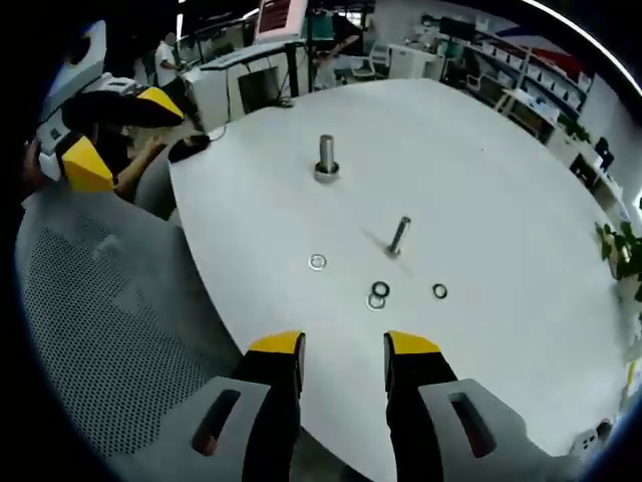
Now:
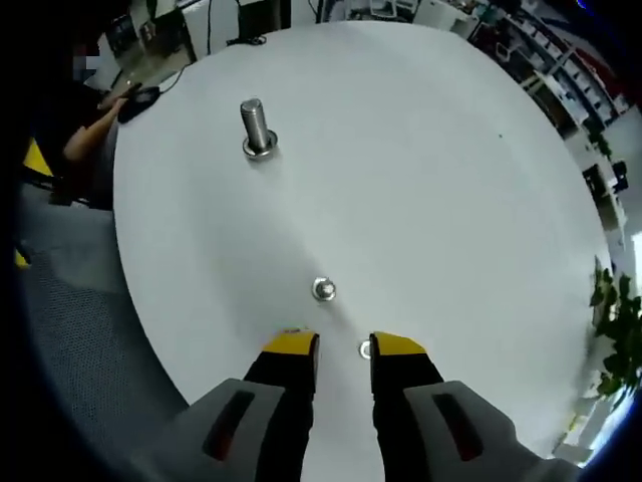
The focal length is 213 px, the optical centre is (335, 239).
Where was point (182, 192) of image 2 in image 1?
[263, 203]
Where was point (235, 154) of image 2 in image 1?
[304, 178]
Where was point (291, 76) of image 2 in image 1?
[327, 129]
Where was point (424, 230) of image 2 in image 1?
[448, 212]
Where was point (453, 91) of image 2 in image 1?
[441, 126]
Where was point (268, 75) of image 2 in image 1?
[309, 129]
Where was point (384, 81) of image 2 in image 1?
[393, 127]
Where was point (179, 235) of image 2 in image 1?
[266, 232]
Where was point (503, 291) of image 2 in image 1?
[517, 247]
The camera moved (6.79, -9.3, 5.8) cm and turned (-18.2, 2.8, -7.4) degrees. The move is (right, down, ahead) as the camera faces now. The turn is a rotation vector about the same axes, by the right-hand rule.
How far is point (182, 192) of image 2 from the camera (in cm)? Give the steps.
Match in image 1: (263, 203)
Lens distortion: too large to triangulate
Depth by eye ≈ 18.2 cm
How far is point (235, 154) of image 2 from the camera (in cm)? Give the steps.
Match in image 1: (304, 178)
Lens distortion: too large to triangulate
Depth by eye ≈ 19.9 cm
